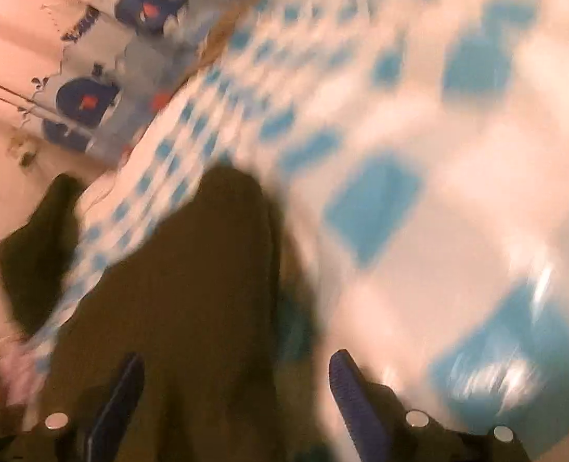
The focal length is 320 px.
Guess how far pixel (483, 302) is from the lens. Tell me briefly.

About 118 millimeters.

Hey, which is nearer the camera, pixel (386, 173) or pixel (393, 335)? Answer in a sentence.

Pixel (393, 335) is nearer.

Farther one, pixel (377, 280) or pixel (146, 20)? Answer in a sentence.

Pixel (146, 20) lies farther out.

